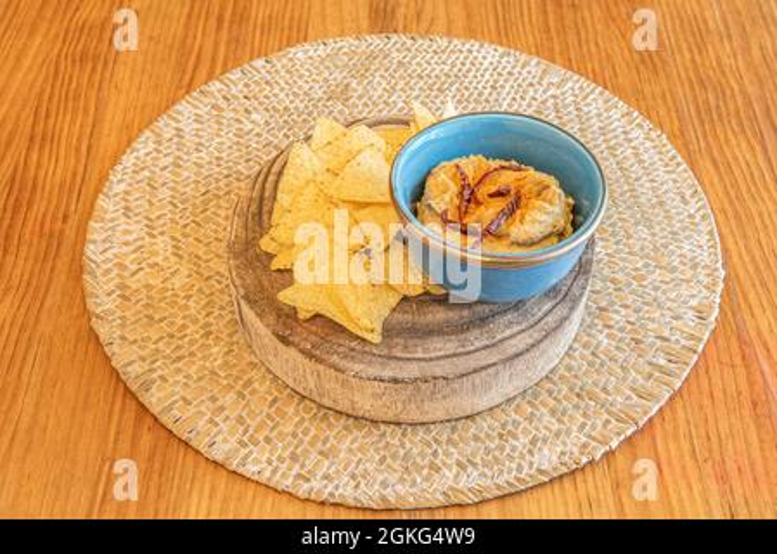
Question: How wide must the gripper open to fit around the wooden log slice at 412,343? No need to be exact.
Answer: ~184 mm

Question: Can the hand, opened 50 mm, get around the blue ceramic bowl at 500,146? Return a boolean.
Answer: false

Question: Do you know how wide the small blue bowl rim at 502,257 is? No need to be exact.
Answer: ~114 mm

Question: How far back from the lens is the small blue bowl rim at 502,257? No need to be exact.
Answer: ~693 mm

